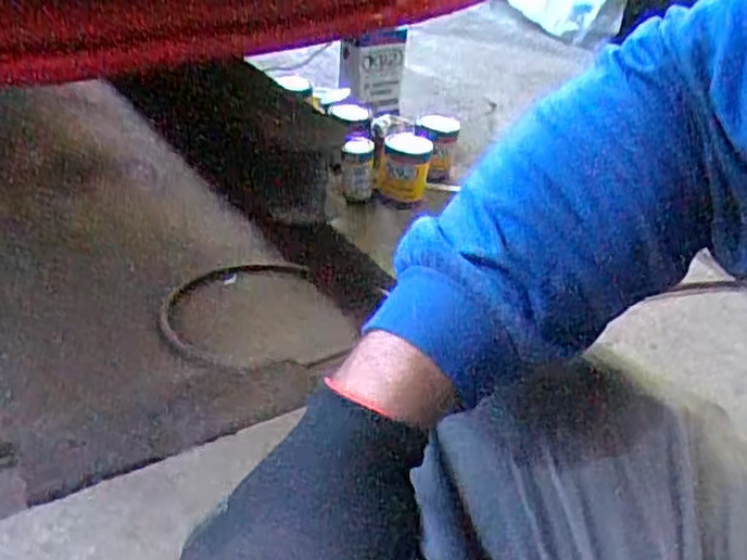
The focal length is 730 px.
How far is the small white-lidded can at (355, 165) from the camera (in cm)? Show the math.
Edge pixels: (357, 136), (357, 202)
True size: about 14.1 cm
Size in pixels = 202 - 136 = 66 px
Distance = focal length * true size / size in pixels = 730 * 14.1 / 66 = 156.0 cm
